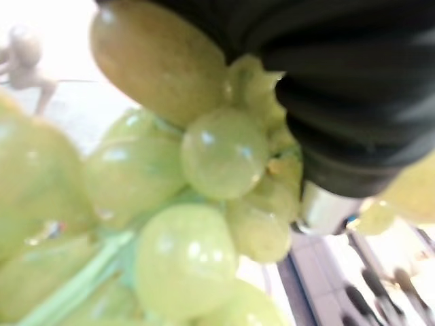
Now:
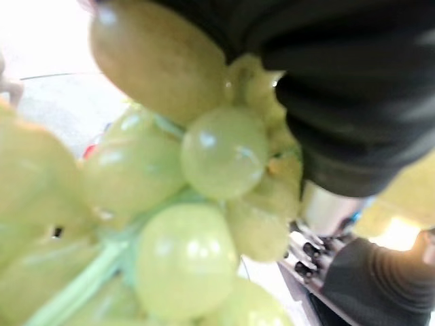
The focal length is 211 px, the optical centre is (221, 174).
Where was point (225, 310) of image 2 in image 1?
moved
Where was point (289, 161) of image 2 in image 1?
moved
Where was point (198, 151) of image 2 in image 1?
moved
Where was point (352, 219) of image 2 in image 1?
on the gripper
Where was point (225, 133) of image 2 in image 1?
moved
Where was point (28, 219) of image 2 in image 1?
moved
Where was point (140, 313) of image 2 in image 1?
moved
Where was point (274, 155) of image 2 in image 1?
moved
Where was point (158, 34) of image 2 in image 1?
moved
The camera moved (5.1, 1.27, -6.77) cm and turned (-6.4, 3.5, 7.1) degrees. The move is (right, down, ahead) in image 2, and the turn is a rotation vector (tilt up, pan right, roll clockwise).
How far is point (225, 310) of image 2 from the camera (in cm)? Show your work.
In image 1: it moved, so can't triangulate
Depth ≈ 6.3 cm
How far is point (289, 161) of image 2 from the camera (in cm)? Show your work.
In image 1: it moved, so can't triangulate
Depth ≈ 8.0 cm
